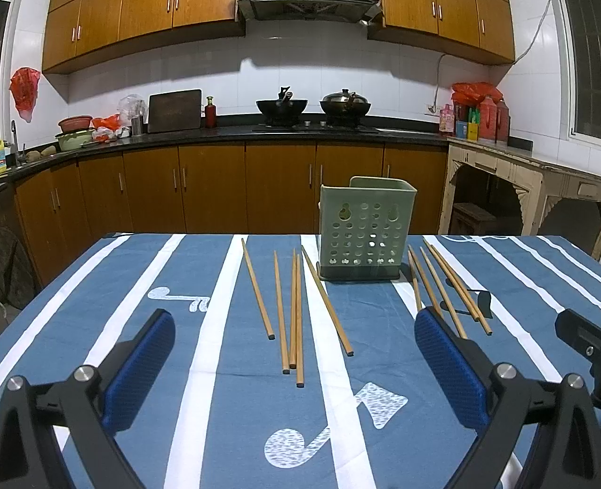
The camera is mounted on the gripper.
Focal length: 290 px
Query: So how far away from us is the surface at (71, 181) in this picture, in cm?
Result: Estimated at 135.5 centimetres.
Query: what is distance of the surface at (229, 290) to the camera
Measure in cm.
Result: Close to 39.8 centimetres.
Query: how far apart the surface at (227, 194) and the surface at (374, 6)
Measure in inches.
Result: Somewhere around 58.8 inches.
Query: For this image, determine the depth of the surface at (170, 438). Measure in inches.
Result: Maybe 7.3 inches.
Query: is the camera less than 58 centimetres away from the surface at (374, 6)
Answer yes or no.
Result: no
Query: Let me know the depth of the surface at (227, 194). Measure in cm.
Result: The camera is 155.6 centimetres from the surface at (227, 194).
